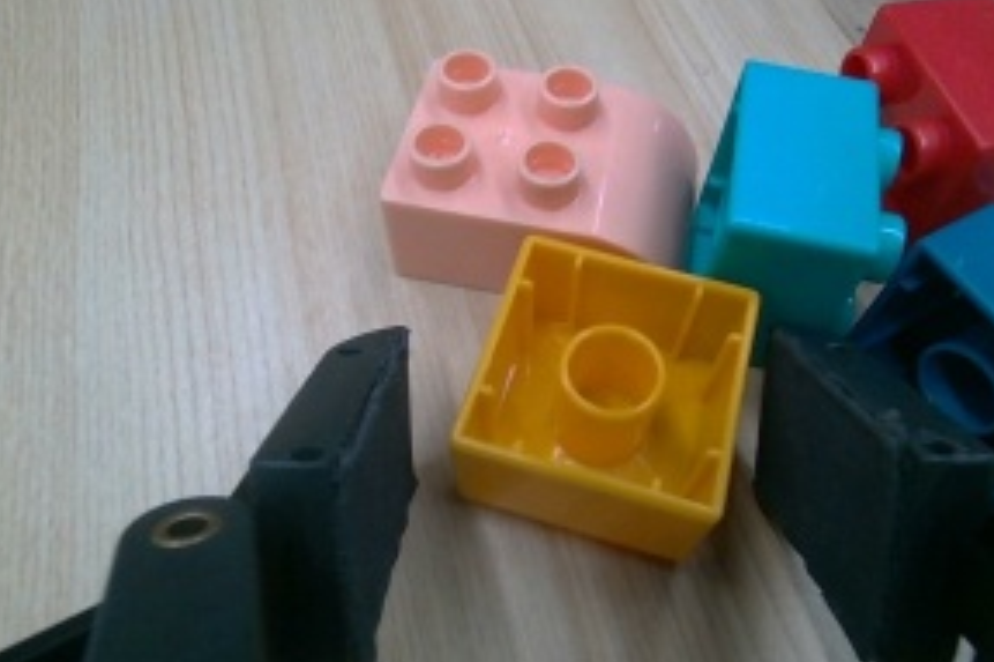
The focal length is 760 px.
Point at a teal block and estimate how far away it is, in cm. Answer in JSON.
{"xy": [798, 202], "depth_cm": 9.5}
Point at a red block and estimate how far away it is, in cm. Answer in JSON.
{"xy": [981, 98], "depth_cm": 10.5}
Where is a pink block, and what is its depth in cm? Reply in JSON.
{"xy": [528, 175], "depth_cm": 10.7}
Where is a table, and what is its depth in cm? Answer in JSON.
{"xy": [171, 227], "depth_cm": 13.1}
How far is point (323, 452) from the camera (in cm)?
6.7
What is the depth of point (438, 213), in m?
0.110
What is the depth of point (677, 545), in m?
0.093
